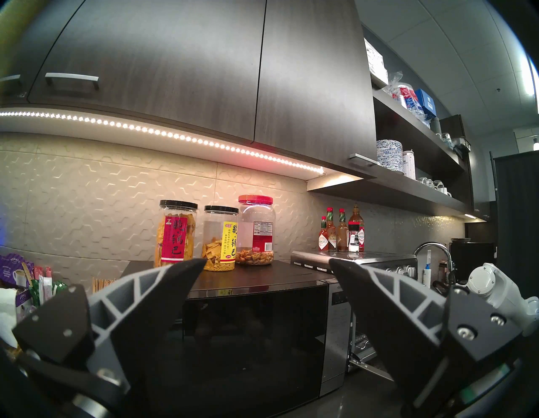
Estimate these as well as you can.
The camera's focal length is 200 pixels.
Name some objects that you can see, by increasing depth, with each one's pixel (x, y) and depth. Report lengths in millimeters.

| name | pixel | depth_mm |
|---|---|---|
| black microwave | [247, 341] | 346 |
| jar with red label | [176, 225] | 481 |
| jar with yellow label | [220, 226] | 539 |
| jar with red label | [257, 216] | 656 |
| hot sauce bottle | [356, 222] | 775 |
| hot sauce bottle | [323, 243] | 776 |
| hot sauce bottle | [331, 230] | 809 |
| hot sauce bottle | [342, 232] | 812 |
| stack of paper cups | [408, 157] | 973 |
| blue box | [427, 104] | 1119 |
| chrome faucet | [451, 267] | 1192 |

